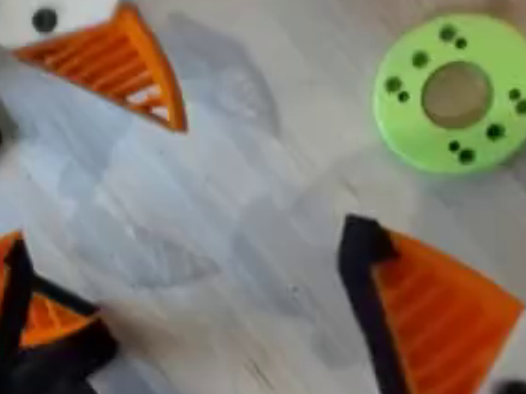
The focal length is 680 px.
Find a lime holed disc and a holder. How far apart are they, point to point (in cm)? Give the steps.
Lime holed disc: pixel (460, 91), depth ~ 39.1 cm
Holder: pixel (419, 125), depth ~ 38.6 cm
Offset in the image plane ~ 3.2 cm
Depth offset = 39.1 - 38.6 = 0.5 cm
Straight-line distance = sqrt(offset in the image plane**2 + depth offset**2) = sqrt(3.2**2 + 0.5**2) = 3.2 cm
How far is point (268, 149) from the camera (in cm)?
43.3
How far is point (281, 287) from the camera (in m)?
0.44
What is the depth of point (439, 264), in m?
0.14
